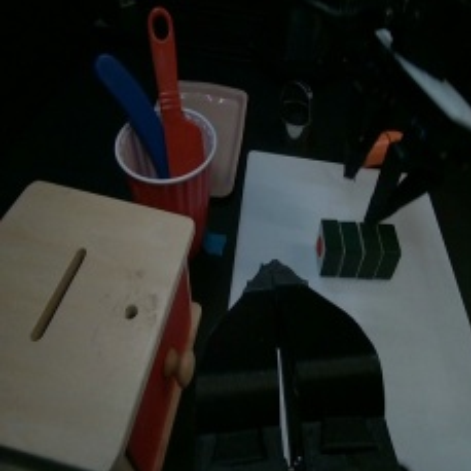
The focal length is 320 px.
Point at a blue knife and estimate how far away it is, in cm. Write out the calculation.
Location: (110, 70)
Endpoints: (130, 118), (151, 105)
Span in the image = √((151 - 130)² + (118 - 105)²) = 25 px
Physical span ≈ 2.4 cm
Distance from the camera = focal length × physical span / span in the image = 320 × 2.4 / 25 = 30.7 cm
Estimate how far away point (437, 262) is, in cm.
38.0
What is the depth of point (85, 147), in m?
0.44
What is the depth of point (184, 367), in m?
0.24
